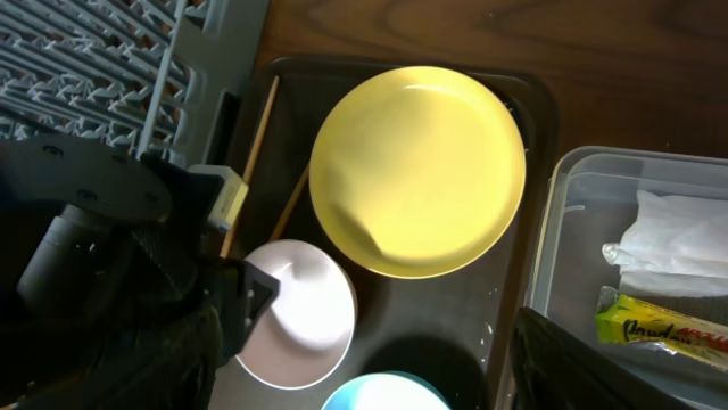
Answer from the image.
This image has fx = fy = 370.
**Question:** In which direction and by how much should the end effector translate sideways to align with the white napkin @ x=671, y=244? Give it in metres. Format: JSON Count left as positive.
**Answer:** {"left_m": -0.210}

**Question:** Depth reading at the green-and-yellow wrapper @ x=660, y=325? Give it in metres. Format: JSON
**Answer:** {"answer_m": 0.254}

**Question:** Along the gripper's forward direction, how far do the fingertips have left to the white napkin @ x=671, y=244? Give it in metres. Format: JSON
**Answer:** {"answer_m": 0.144}

